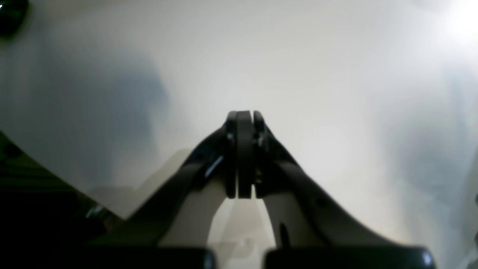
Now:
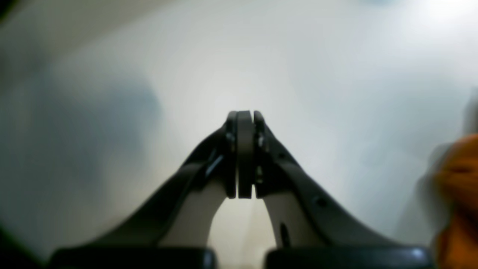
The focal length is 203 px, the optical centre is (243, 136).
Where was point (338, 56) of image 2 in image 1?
[388, 44]
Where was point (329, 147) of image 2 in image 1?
[368, 132]
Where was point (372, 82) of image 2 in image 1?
[419, 74]
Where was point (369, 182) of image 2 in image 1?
[404, 171]
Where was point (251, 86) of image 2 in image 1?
[295, 60]
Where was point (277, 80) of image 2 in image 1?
[323, 58]
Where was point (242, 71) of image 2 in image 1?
[288, 44]
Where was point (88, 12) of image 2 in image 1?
out of view
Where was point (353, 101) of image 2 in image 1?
[398, 91]
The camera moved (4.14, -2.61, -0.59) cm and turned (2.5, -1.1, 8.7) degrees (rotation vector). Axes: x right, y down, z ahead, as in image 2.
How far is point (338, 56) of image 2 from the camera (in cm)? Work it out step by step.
In image 1: (388, 44)
Lens distortion: small
Corrected for the turn = (388, 44) rotated by (-2.5, 1.1, -8.7) degrees = (376, 33)
Disparity in x = 376 - 338 = 38 px
Pixels from centre = 376 - 243 = 133 px
Depth = (focal length * move right - pixels from centre * move ahead) / disparity = (203 * 4.14 - 133 * (-0.59)) / 38 = (840.42 - (-78.47)) / 38 = 918.89 / 38 = 24.2 cm
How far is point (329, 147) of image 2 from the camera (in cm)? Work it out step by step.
In image 1: (368, 132)
Lens distortion: small
Corrected for the turn = (368, 132) rotated by (-2.5, 1.1, -8.7) degrees = (372, 121)
Disparity in x = 372 - 329 = 43 px
Pixels from centre = 372 - 243 = 129 px
Depth = (focal length * move right - pixels from centre * move ahead) / disparity = (203 * 4.14 - 129 * (-0.59)) / 43 = (840.42 - (-76.11)) / 43 = 916.53 / 43 = 21.3 cm
